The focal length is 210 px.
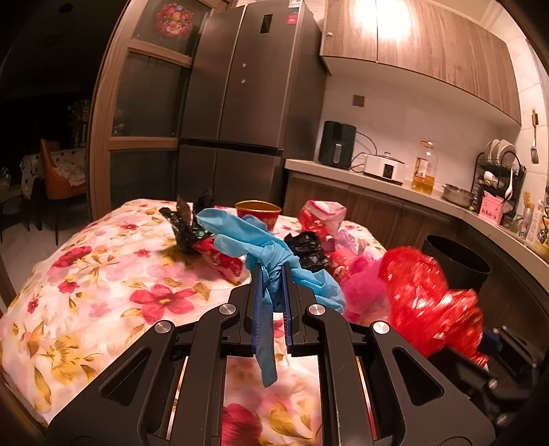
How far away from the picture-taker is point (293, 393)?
14.5 cm

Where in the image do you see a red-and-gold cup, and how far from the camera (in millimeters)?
[257,211], 362 millimeters

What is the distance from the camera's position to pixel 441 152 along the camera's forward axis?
1.096m

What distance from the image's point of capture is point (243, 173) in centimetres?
104.1

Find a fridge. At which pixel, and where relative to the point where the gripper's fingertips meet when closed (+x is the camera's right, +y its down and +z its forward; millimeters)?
(247, 113), offset (-122, -559, 821)

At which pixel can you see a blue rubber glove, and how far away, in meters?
[254, 240], 0.132 meters

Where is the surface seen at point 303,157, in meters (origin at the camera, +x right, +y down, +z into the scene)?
(0.199, -0.386, 1.290)

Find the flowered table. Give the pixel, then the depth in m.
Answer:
[102,281], 0.204 m

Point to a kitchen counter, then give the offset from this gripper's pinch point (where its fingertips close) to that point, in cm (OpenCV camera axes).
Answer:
(407, 191), offset (63.6, -16.2, 69.8)

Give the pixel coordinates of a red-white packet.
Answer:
(320, 219)

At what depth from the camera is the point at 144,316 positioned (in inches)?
7.11

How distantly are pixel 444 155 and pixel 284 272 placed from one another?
1.663 metres

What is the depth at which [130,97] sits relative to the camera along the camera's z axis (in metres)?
0.830

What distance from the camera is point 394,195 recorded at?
2.828ft

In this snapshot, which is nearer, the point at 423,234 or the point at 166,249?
the point at 166,249

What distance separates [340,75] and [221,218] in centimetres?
167.0

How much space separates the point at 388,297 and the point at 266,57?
3.701 ft

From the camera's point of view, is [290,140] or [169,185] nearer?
[290,140]

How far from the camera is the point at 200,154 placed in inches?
44.90

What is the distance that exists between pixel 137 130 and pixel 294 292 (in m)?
1.323

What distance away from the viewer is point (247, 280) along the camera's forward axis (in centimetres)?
30.4

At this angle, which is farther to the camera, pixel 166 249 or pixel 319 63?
pixel 319 63

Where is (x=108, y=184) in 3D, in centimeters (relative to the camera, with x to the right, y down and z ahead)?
(-89.3, -18.4, 87.5)
